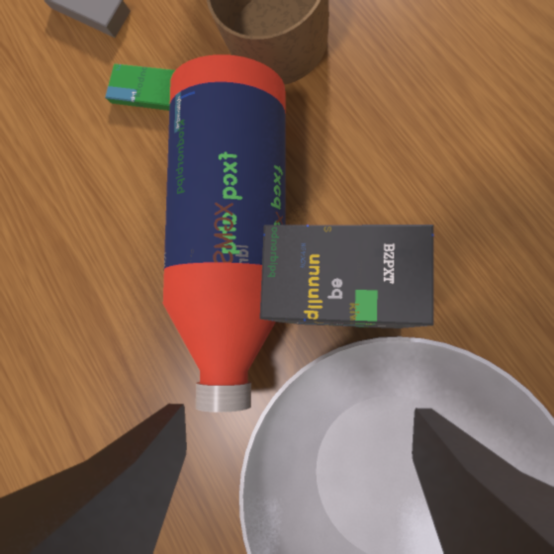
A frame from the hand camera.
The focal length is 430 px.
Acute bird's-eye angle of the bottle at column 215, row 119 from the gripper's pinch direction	89 deg
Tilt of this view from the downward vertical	13 deg
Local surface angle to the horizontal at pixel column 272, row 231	2 deg
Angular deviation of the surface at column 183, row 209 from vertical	67 deg
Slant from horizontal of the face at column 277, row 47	89 deg
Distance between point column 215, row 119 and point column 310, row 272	110 mm
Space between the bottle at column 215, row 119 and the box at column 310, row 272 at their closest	4 mm
